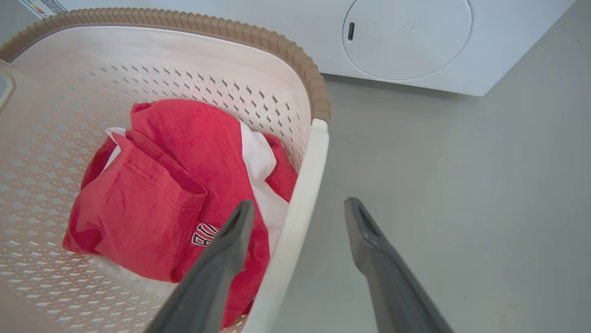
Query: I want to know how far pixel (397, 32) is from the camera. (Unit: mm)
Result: Maybe 196 millimetres.
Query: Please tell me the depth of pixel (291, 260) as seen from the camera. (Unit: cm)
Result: Around 9.6 centimetres.
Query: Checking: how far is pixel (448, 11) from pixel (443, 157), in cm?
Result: Close to 16.3 centimetres.
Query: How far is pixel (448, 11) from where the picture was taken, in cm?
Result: The depth is 16.8 centimetres.
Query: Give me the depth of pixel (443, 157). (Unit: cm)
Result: It's 27.4 centimetres away.
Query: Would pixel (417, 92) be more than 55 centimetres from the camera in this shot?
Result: no
